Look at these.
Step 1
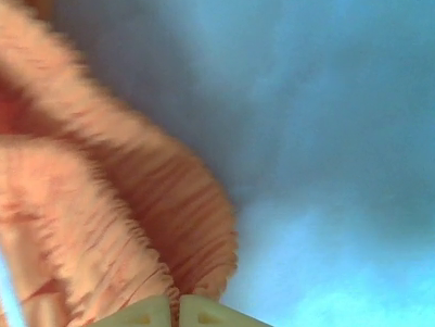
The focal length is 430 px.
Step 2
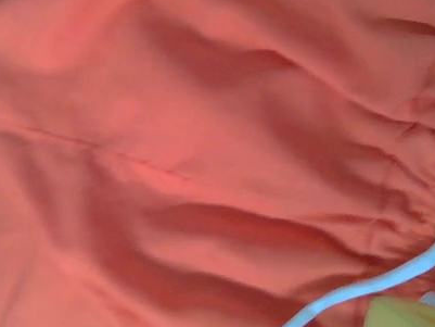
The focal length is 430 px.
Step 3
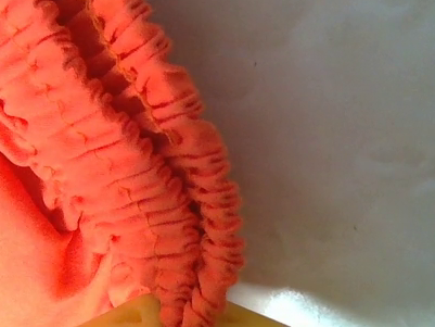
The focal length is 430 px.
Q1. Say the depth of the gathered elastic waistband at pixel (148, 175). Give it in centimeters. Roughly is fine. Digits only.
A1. 8

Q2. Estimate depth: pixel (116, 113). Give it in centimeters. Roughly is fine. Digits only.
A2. 8

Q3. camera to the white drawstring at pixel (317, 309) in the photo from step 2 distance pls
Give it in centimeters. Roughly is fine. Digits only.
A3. 18

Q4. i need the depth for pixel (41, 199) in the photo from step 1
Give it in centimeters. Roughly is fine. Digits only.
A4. 13

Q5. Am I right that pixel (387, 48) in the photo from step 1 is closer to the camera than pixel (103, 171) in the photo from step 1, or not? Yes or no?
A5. Yes.

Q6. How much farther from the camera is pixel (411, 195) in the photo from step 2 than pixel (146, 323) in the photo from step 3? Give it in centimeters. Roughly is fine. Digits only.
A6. 9

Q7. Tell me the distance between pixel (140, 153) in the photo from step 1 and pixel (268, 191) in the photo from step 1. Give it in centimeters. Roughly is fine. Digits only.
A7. 4

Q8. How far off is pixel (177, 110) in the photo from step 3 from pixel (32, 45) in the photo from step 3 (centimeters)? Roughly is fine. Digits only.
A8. 3

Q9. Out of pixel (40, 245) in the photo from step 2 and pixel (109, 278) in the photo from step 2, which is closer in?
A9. pixel (109, 278) in the photo from step 2

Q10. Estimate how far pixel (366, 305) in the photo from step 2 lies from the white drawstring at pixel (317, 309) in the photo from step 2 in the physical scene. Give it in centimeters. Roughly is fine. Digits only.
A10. 2

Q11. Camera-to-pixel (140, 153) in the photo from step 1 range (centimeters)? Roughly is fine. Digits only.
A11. 12

